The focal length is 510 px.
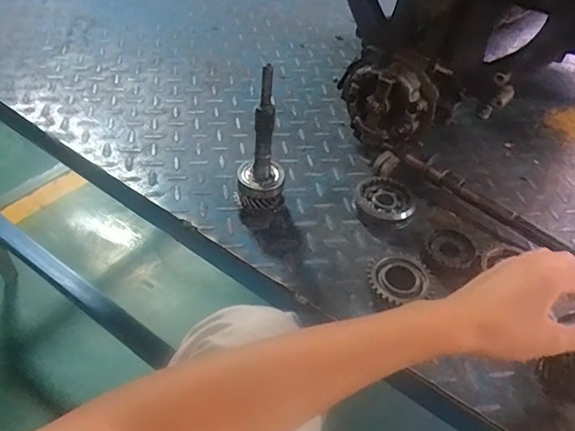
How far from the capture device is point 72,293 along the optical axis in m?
1.078

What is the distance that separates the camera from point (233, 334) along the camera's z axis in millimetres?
405

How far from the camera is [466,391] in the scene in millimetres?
443

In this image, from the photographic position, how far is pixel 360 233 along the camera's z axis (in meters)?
0.568

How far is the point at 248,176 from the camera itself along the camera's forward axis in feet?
1.848

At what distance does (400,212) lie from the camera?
576mm

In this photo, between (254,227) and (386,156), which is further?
(386,156)

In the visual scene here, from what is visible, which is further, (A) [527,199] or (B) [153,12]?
(B) [153,12]

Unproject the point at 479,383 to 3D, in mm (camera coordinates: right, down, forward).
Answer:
(170, 148, 448)

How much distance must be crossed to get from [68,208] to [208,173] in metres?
1.250

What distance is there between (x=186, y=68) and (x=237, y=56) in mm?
92

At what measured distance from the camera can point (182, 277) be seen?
146.3 cm

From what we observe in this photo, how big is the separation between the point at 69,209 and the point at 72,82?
1.025 meters

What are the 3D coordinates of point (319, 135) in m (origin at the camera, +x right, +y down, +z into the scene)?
(0.045, -0.112, 0.703)

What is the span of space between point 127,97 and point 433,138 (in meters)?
0.450

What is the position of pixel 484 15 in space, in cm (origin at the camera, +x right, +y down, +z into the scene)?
(25.0, -25.2, 62.8)

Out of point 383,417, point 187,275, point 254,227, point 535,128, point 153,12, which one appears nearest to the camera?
point 254,227

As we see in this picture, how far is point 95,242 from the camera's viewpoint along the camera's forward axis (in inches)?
61.16

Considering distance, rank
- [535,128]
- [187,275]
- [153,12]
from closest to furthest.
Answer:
[535,128], [153,12], [187,275]

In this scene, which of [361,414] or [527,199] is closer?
[527,199]

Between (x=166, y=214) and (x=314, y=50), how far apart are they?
0.444 m

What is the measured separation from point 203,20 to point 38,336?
85.1 cm

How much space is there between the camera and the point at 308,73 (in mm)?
810
